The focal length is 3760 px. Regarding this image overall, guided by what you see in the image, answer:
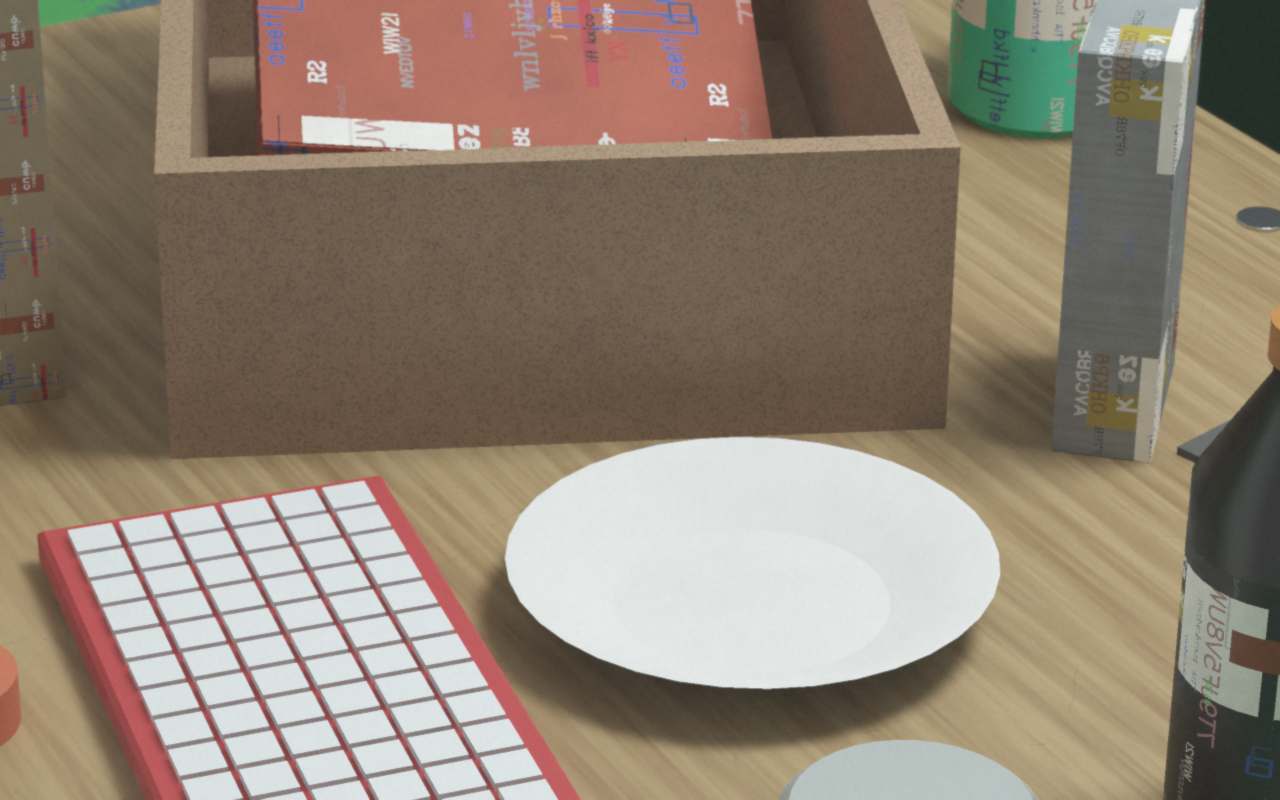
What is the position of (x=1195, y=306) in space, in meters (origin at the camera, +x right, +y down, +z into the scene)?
(0.231, -0.039, 1.562)

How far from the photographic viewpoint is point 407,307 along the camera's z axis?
1.419 m

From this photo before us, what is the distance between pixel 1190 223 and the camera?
163.3 cm

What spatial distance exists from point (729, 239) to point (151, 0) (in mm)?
2989

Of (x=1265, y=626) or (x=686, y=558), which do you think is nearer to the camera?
(x=1265, y=626)

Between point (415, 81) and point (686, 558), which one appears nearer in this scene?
point (686, 558)

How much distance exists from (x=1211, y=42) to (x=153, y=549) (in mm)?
915

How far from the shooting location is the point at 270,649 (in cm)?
128.7

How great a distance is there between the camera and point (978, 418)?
4.836 ft

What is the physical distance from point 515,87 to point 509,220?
9.14 inches

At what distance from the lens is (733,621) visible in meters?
1.330

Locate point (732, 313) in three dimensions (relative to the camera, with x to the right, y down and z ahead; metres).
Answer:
(0.035, -0.033, 1.434)

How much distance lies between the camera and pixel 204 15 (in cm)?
172.0

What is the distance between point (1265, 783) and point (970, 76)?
0.599 m

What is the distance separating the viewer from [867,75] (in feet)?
5.073

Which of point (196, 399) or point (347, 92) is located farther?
point (347, 92)

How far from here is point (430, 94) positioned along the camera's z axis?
161.6 cm
